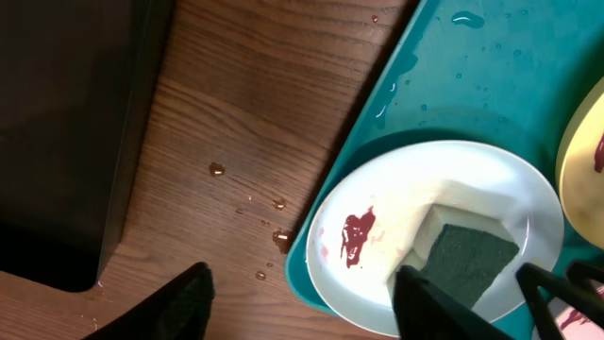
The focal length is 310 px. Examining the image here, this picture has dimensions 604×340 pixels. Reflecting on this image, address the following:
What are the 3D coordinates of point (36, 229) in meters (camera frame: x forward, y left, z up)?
(0.266, 0.234, -0.052)

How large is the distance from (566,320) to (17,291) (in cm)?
52.3

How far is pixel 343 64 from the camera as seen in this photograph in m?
0.199

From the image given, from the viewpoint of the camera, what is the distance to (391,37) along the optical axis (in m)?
0.191

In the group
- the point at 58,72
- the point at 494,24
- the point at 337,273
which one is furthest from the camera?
the point at 337,273

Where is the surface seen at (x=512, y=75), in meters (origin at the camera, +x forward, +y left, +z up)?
(0.194, -0.134, 0.061)

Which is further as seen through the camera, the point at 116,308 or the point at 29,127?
the point at 116,308

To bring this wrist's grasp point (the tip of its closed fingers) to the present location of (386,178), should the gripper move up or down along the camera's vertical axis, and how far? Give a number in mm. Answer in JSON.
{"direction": "up", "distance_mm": 29}

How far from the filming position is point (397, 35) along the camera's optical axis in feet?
0.625

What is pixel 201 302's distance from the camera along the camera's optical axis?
87 millimetres

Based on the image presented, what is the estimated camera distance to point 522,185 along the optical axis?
0.715 feet

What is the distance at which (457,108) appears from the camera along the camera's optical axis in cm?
20.5

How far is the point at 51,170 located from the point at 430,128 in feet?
0.957

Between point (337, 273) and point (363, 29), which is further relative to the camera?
point (337, 273)

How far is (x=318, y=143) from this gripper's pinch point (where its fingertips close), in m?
0.139

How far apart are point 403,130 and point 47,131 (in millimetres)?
262

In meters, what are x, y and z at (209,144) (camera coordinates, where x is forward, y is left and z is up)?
(0.228, 0.069, 0.020)

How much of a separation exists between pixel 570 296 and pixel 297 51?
0.221 metres

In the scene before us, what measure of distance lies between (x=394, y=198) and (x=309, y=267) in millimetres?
85

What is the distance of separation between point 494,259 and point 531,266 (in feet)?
0.072

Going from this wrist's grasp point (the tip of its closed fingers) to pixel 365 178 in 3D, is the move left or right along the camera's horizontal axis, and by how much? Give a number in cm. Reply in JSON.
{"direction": "right", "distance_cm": 4.7}

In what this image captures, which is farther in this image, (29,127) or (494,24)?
(29,127)

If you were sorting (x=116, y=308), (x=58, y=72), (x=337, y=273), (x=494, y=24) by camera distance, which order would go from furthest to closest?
(x=116, y=308) → (x=337, y=273) → (x=58, y=72) → (x=494, y=24)

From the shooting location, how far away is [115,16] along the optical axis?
19.2 centimetres

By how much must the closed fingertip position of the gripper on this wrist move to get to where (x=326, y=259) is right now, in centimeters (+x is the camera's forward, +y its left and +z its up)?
(16.2, -2.0, -4.0)

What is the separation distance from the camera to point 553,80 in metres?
0.194

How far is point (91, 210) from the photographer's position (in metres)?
0.255
